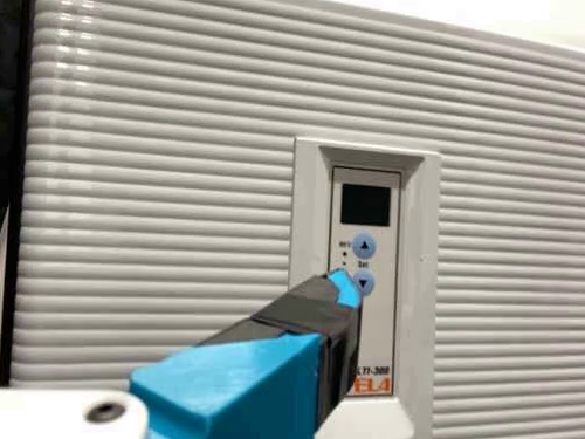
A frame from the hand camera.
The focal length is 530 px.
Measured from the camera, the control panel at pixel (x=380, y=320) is 28.5 centimetres away.
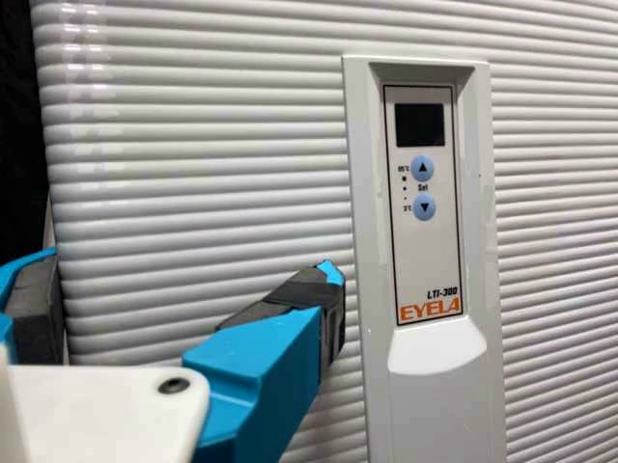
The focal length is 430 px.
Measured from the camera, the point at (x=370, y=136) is 21.1 centimetres away.
